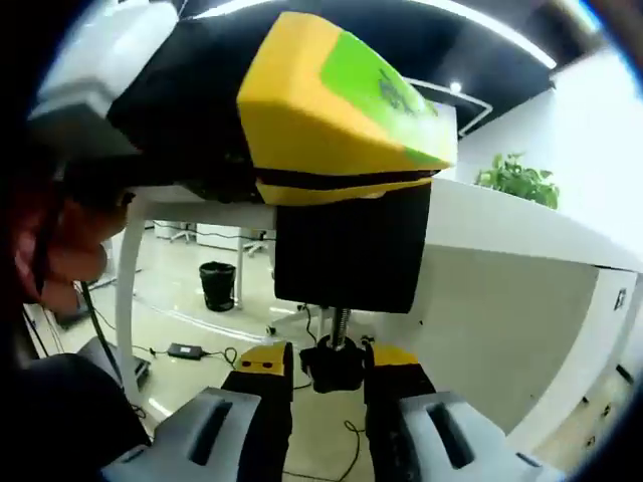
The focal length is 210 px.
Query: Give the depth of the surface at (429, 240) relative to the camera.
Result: about 6.6 cm
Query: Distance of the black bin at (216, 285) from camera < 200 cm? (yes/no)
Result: yes
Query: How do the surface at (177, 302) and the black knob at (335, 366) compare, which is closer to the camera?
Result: the black knob at (335, 366)
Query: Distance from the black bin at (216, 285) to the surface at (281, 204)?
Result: about 139.3 cm
